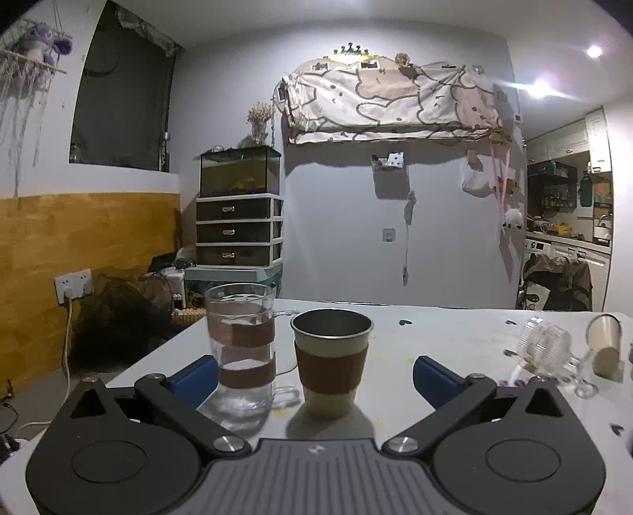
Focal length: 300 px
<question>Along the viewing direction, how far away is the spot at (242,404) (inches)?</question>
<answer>12.2</answer>
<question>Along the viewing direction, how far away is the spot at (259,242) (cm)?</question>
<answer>110.8</answer>
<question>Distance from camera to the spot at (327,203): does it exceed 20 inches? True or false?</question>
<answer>True</answer>
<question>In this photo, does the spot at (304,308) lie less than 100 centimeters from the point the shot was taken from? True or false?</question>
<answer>True</answer>
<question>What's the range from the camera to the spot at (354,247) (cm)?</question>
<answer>126.6</answer>
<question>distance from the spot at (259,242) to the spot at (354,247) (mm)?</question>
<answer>413</answer>
